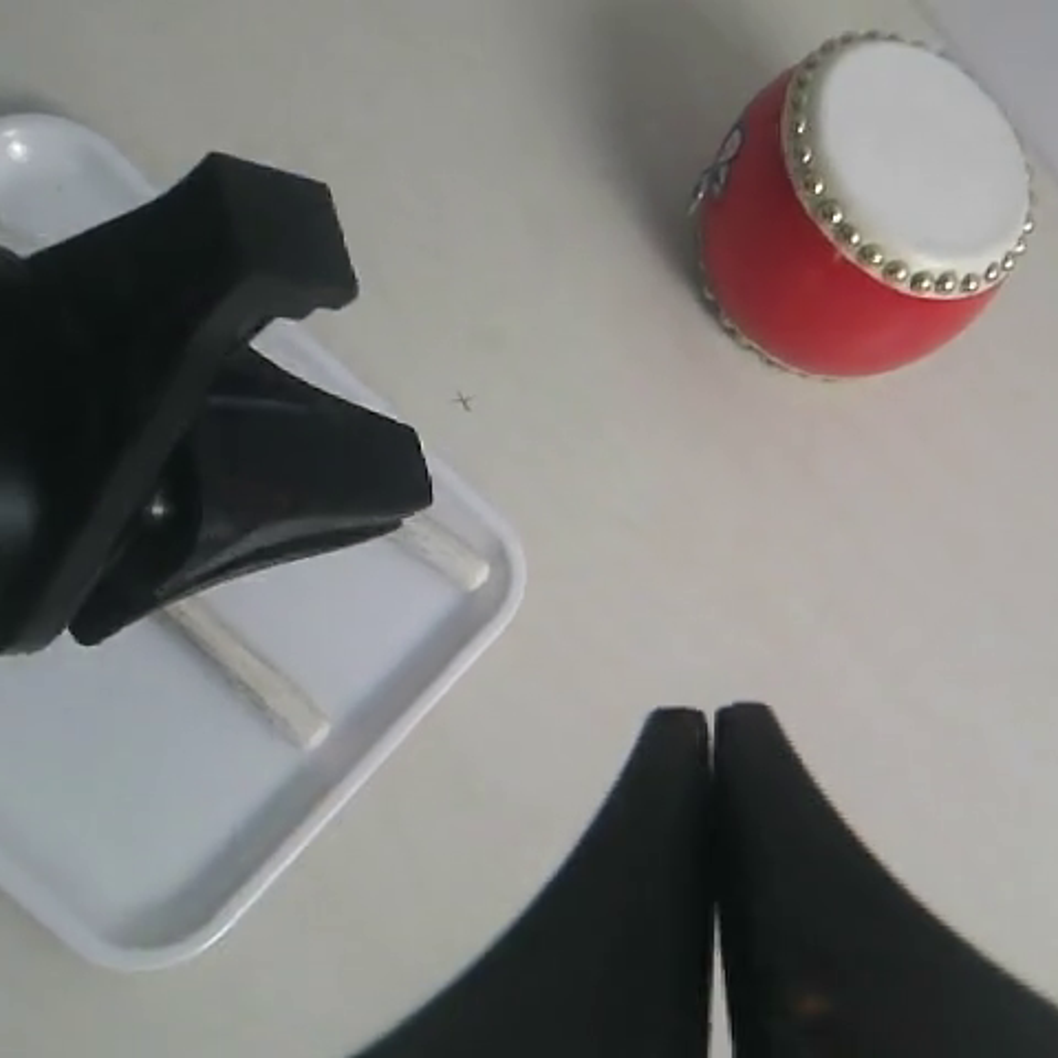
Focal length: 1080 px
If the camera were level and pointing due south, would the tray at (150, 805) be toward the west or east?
east
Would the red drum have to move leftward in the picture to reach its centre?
yes
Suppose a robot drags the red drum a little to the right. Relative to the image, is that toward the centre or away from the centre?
away from the centre
